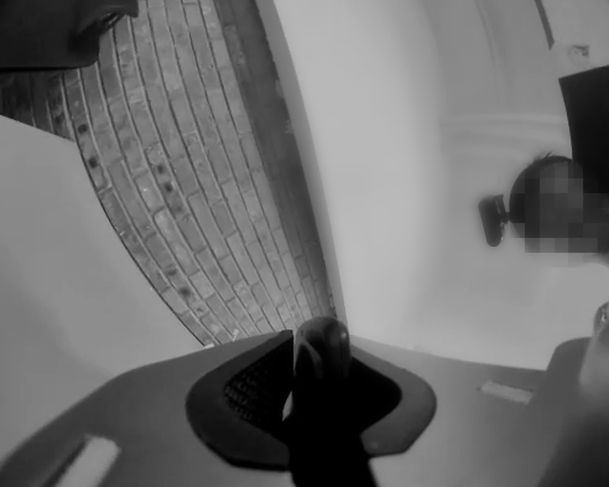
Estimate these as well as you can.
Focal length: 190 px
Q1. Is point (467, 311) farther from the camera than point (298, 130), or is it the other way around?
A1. Point (467, 311).

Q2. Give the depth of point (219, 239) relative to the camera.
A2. 0.622 m.

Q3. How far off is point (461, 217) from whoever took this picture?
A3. 1.503 m.

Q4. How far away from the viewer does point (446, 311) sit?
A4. 1.884 m.

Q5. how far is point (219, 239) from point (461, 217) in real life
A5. 2.032 m.

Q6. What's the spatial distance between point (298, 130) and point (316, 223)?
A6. 0.379 m.

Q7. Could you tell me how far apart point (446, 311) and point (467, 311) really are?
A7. 0.252 m.

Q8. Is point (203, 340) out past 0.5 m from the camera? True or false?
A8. True.

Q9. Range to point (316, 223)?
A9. 0.806 m.

